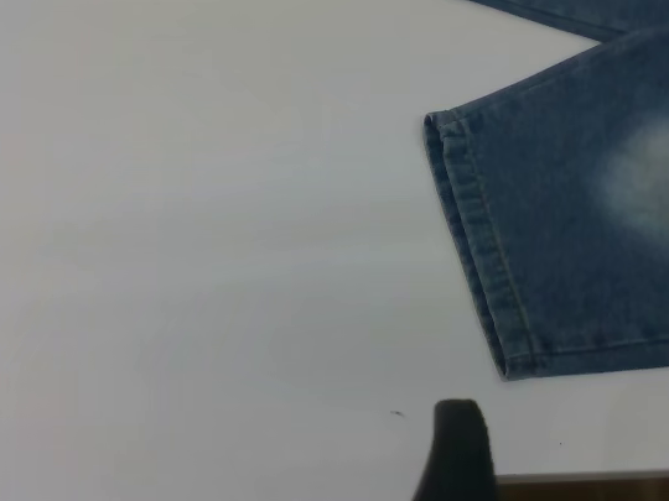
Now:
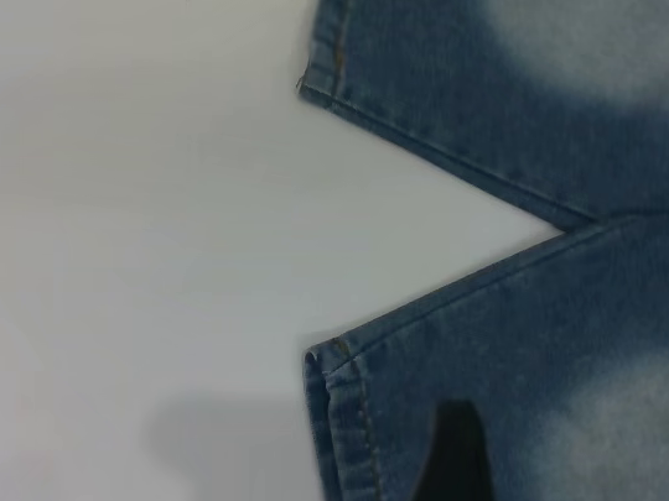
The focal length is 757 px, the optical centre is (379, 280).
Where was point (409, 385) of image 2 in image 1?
[497, 138]
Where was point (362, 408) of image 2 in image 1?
[467, 153]
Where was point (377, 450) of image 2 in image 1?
[480, 177]
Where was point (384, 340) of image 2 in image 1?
[481, 111]
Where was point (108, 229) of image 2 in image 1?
[298, 71]
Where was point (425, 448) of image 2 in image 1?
[512, 173]
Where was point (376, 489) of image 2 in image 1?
[481, 200]
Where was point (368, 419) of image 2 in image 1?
[472, 159]
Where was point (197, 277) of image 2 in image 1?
[354, 92]
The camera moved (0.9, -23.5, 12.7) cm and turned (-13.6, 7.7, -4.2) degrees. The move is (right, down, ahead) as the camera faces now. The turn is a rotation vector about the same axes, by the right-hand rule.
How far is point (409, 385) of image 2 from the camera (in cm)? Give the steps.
Match in image 1: (497, 138)
Lens distortion: small
With the camera's turn undone = (497, 138) rotated by (13.6, -7.7, 4.2) degrees = (416, -51)
Disparity in y = -51 - 385 = -436 px
Pixels from centre = -51 - 280 = -331 px
Depth = (focal length · move down - pixels from centre · move ahead) / disparity = (757 · (-23.5) - (-331) · 12.7) / (-436) = (-17789.5 - (-4203.7)) / (-436) = -13585.8 / (-436) = 31.2 cm
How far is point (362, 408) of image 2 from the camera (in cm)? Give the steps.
Match in image 1: (467, 153)
Lens distortion: small
With the camera's turn undone = (467, 153) rotated by (13.6, -7.7, 4.2) degrees = (384, -38)
Disparity in y = -38 - 408 = -446 px
Pixels from centre = -38 - 280 = -318 px
Depth = (focal length · move down - pixels from centre · move ahead) / disparity = (757 · (-23.5) - (-318) · 12.7) / (-446) = (-17789.5 - (-4038.6)) / (-446) = -13750.9 / (-446) = 30.8 cm
